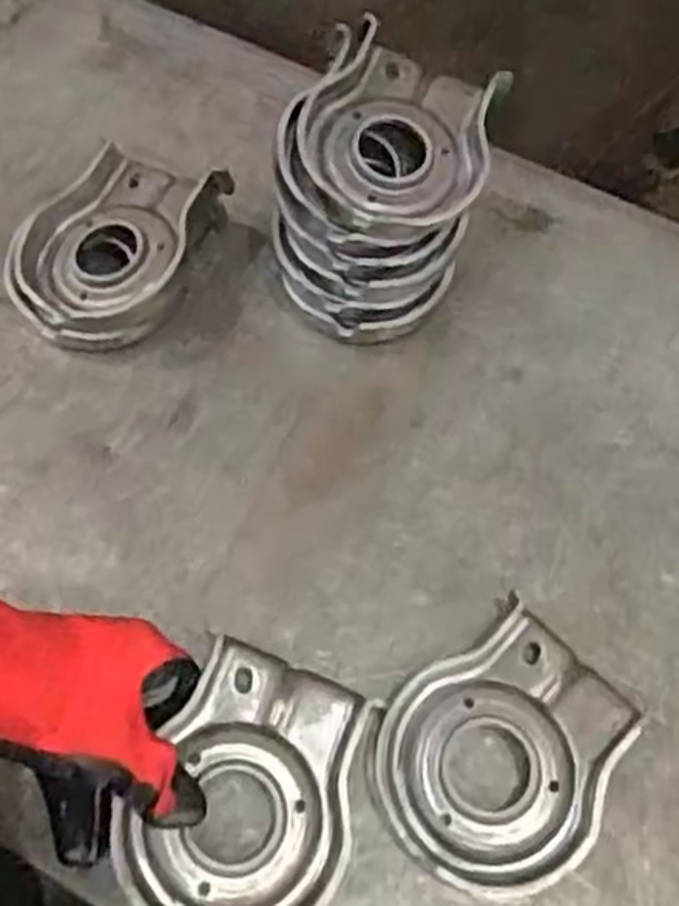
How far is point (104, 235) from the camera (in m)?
0.58
